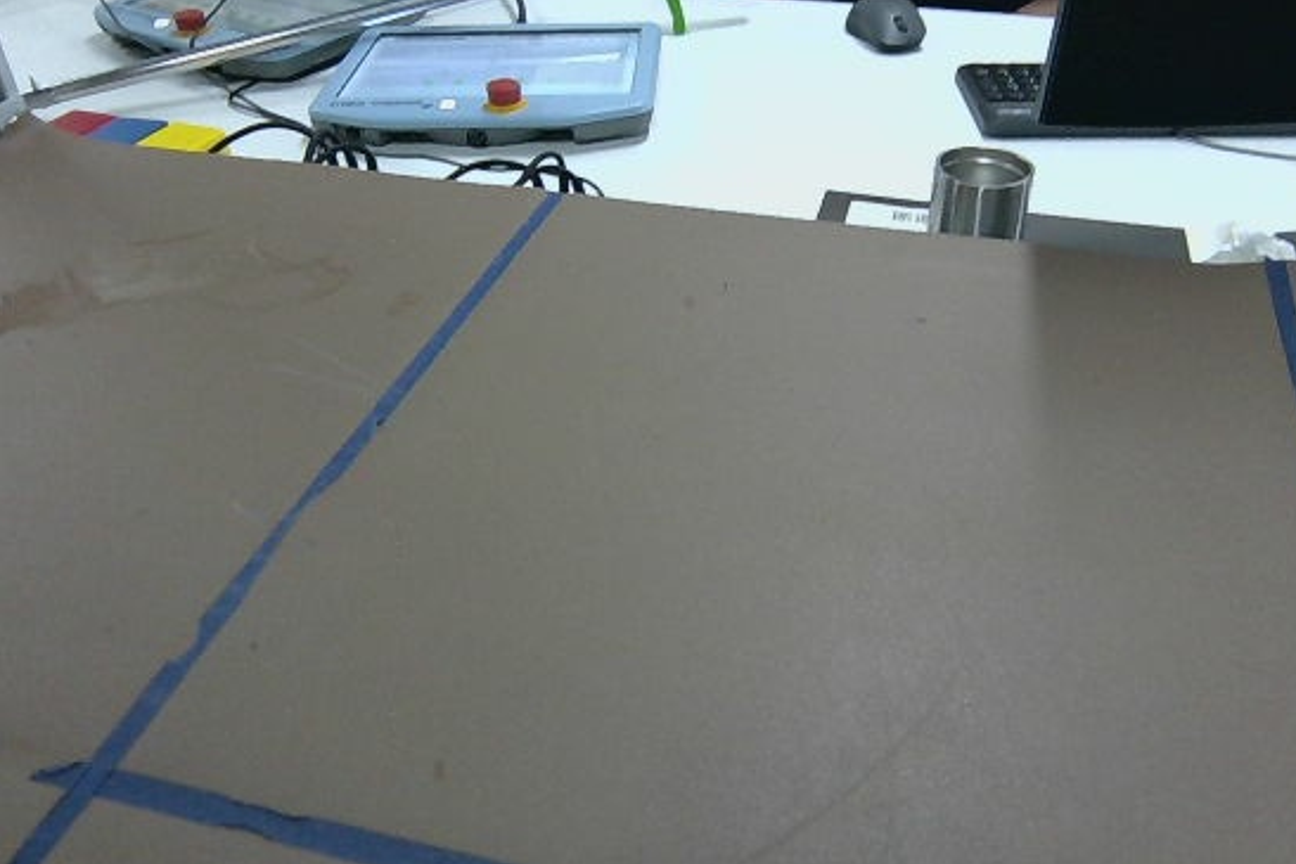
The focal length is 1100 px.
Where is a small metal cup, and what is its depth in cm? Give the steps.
Location: (979, 181)
Opposite edges: (934, 186), (1026, 197)
Size in the image = sqrt((1026 - 934)^2 + (197 - 186)^2) = 93 px
Physical size: about 5.2 cm
Depth = focal length * physical size / size in the image = 1100 * 5.2 / 93 = 61.5 cm
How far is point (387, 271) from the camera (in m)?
0.583
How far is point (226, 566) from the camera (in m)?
0.408
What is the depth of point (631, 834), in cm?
32.1
